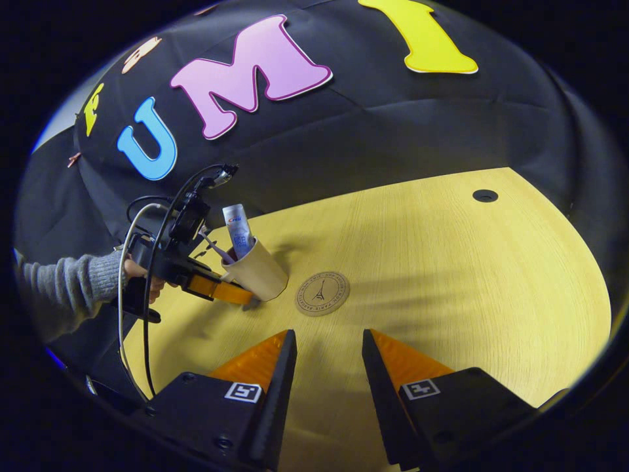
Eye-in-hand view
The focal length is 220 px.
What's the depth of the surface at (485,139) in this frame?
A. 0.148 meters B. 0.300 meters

B

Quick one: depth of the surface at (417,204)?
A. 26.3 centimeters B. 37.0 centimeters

B

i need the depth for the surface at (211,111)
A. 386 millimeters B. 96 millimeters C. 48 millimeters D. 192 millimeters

A

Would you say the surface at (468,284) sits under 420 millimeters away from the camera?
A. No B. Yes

B

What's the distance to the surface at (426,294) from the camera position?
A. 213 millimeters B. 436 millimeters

A

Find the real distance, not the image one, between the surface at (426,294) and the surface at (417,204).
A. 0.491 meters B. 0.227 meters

B

